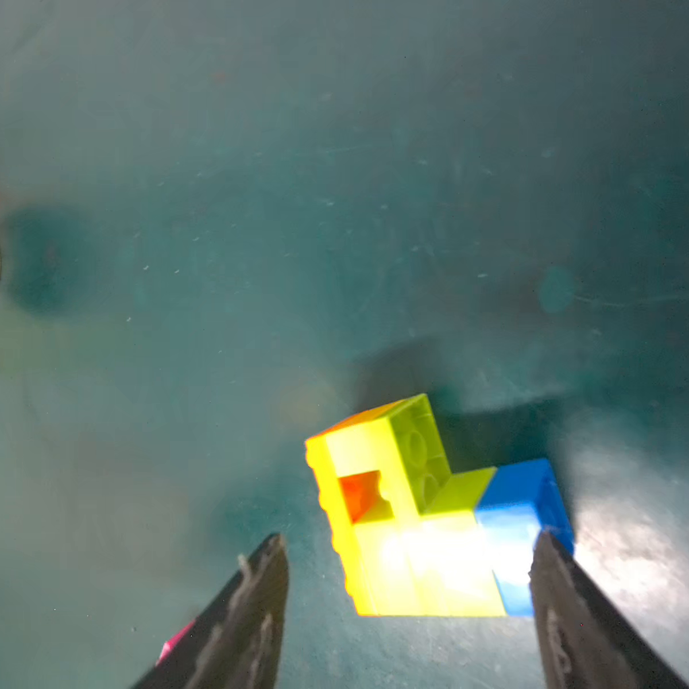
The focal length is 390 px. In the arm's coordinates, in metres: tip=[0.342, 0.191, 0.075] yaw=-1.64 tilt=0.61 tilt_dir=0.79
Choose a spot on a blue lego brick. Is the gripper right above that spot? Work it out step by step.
Blue lego brick: at (518, 508)
Spot straight below the gripper: (452, 496)
Error right in the picture ≈ 0.022 m
Error up in the picture ≈ 0.005 m (measured parallel to the ground, though from here the point appears below the landing spot)
Picture right, in the arm's axes = (cos(yaw), sin(yaw)) = (cos(-1.64), sin(-1.64)) = (-0.069, -0.998)
Picture up, in the arm's axes = (-sin(yaw), cos(yaw)) = (0.998, -0.069)
Move = error right × picture right + error up × picture up = 0.022 × (-0.069, -0.998) + 0.005 × (0.998, -0.069) = (0.003, -0.022) m
Goal = tip + move = (0.342, 0.191) + (0.003, -0.022) = (0.345, 0.169) m
Distance to move = √(0.003² + (-0.022)²) = 0.022 m
Lined up (within 0.02 m)? 0.022 ≥ 0.02, so no
